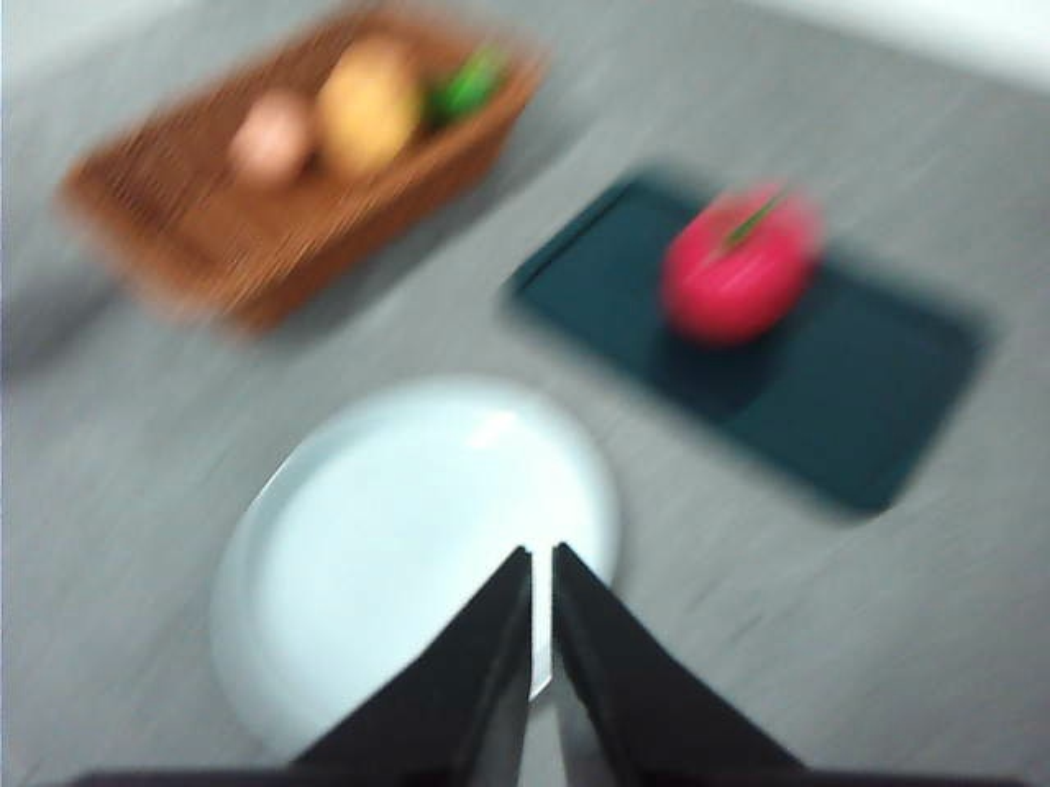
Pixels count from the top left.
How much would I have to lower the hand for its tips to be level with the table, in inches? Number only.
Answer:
9.2
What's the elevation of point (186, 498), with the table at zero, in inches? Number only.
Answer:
0.0
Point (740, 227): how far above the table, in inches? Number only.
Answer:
2.9
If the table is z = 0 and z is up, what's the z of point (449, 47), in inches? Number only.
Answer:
2.7
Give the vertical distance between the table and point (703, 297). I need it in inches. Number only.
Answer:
2.0
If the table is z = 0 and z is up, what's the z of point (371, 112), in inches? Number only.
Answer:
2.8
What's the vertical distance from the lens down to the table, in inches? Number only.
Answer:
13.8
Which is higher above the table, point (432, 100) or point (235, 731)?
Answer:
point (432, 100)
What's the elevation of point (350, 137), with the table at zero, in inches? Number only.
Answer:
2.3
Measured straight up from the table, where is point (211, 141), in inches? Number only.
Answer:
1.7
